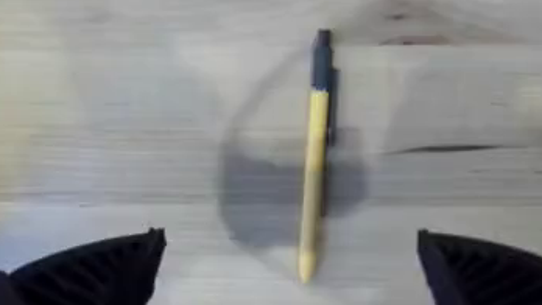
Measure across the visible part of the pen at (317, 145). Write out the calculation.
Actual span ≈ 14.4 cm
Edges: (307, 281), (327, 29)
Apparent span = √((327 - 307)² + (281 - 29)²) = 253 px
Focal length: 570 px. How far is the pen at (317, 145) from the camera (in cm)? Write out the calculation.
Distance = focal length · actual span / apparent span = 570 · 14.4 / 253 = 32.4 cm
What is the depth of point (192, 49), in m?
0.33
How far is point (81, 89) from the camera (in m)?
0.34
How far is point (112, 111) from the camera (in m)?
0.34
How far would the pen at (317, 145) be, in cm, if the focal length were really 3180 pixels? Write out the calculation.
Distance = focal length · actual span / apparent span = 3180 · 14.4 / 253 = 181.0 cm
